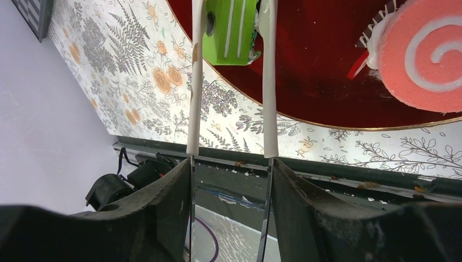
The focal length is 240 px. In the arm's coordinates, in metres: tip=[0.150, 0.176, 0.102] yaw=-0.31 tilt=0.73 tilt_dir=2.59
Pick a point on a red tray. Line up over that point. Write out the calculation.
Red tray: pixel (324, 99)
Going straight down, the gripper lands at: (291, 111)
Offset right in the picture ~ 0.017 m
Offset up in the picture ~ 0.009 m
Picture right, in the arm's axes = (cos(yaw), sin(yaw)) = (cos(-0.31), sin(-0.31)) = (0.952, -0.305)
Picture up, in the arm's axes = (-sin(yaw), cos(yaw)) = (0.305, 0.952)
Move = offset right * picture right + offset up * picture up = 0.017 * (0.952, -0.305) + 0.009 * (0.305, 0.952) = (0.019, 0.003) m
Goal = tip + move = (0.150, 0.176) + (0.019, 0.003) = (0.169, 0.179) m
Distance to move = sqrt(0.019**2 + 0.003**2) = 0.019 m
Lined up to begin with (within 0.02 m)? 0.019 < 0.02, so yes
